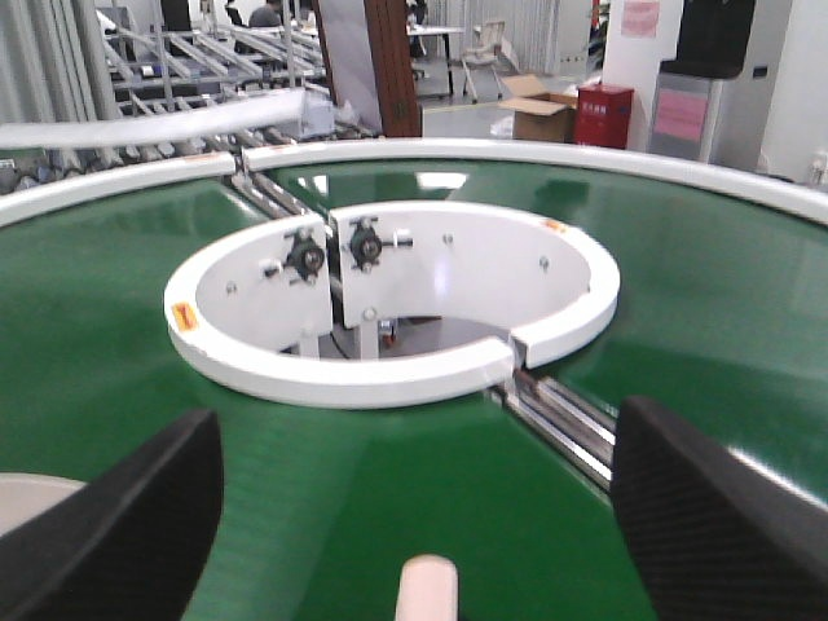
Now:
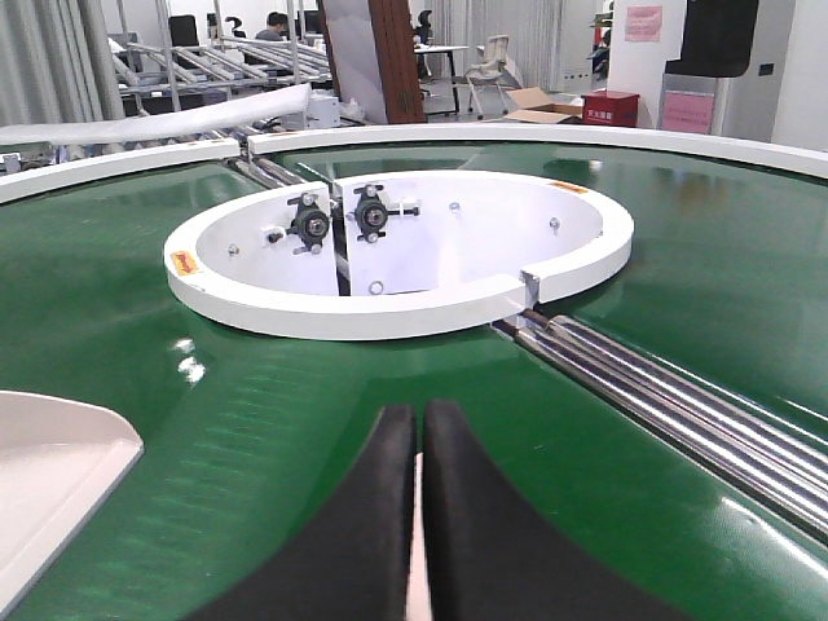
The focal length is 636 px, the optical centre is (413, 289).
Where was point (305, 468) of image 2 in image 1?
[304, 554]
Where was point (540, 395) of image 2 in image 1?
[525, 473]
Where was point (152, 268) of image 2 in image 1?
[152, 311]
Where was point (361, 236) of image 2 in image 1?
[356, 265]
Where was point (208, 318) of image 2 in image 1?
[208, 378]
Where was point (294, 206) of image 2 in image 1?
[290, 240]
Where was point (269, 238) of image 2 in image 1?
[266, 273]
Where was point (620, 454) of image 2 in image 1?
[597, 544]
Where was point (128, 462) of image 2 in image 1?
hidden
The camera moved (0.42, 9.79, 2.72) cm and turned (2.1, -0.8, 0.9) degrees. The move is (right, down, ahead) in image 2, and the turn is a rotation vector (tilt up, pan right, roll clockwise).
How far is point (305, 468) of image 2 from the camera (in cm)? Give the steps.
Same point in image 1: (304, 554)
Lens distortion: small
With the camera's turn undone = (304, 554) rotated by (-2.1, 0.8, -0.9) degrees = (316, 583)
Disparity in y = 583 - 468 = 115 px
Pixels from centre = 583 - 289 = 294 px
Depth = (focal length × move down - pixels from centre × move ahead) / disparity = (636 × 9.79 - 294 × 2.72) / 115 = (6226.44 - 799.68) / 115 = 5426.76 / 115 = 47.2 cm
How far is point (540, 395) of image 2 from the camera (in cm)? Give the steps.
Same point in image 1: (525, 473)
Lens distortion: small
With the camera's turn undone = (525, 473) rotated by (-2.1, 0.8, -0.9) degrees = (539, 497)
Disparity in y = 497 - 395 = 102 px
Pixels from centre = 497 - 289 = 208 px
Depth = (focal length × move down - pixels from centre × move ahead) / disparity = (636 × 9.79 - 208 × 2.72) / 102 = (6226.44 - 565.76) / 102 = 5660.68 / 102 = 55.5 cm
